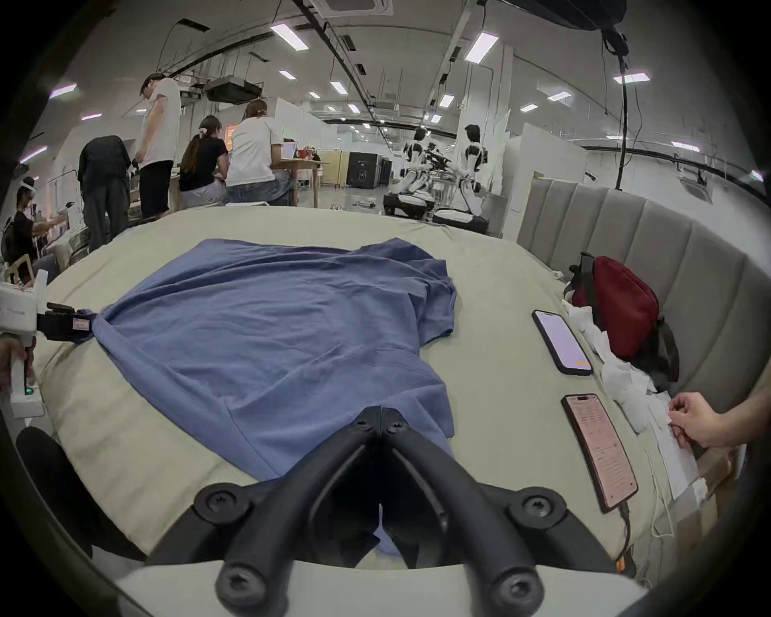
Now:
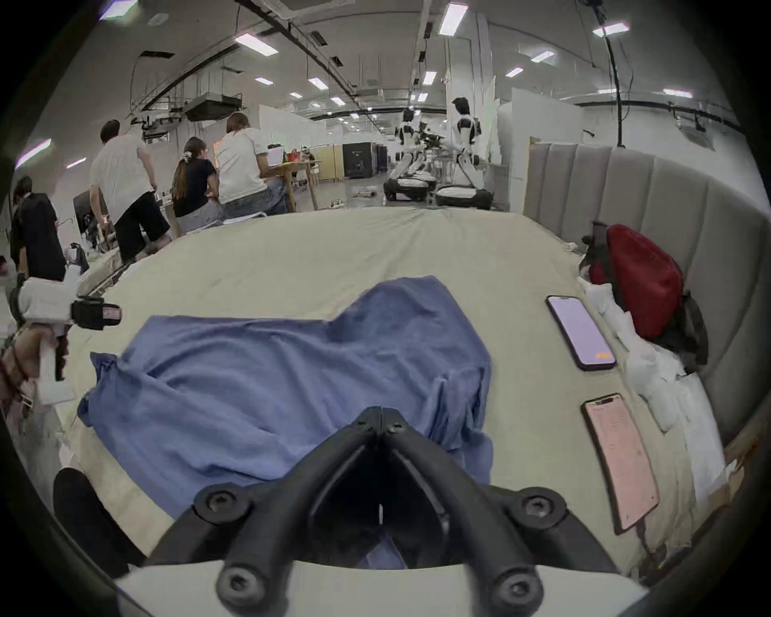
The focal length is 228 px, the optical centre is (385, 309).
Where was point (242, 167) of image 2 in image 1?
[255, 153]
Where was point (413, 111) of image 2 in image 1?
[425, 131]
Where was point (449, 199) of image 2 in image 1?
[447, 220]
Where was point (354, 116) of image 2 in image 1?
[366, 126]
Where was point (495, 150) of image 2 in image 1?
[497, 180]
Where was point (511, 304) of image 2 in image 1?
[502, 312]
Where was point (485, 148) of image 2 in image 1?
[488, 177]
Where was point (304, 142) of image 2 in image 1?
[314, 143]
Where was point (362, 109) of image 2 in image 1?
[375, 121]
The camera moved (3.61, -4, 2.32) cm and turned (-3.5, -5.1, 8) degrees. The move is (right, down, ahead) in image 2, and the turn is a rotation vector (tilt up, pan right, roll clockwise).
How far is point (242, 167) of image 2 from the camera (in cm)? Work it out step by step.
Same point in image 1: (255, 153)
Lens distortion: too large to triangulate
Depth by eye ≈ 108.4 cm
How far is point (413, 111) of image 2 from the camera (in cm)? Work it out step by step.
Same point in image 1: (425, 131)
Lens distortion: too large to triangulate
Depth by eye ≈ 263.1 cm
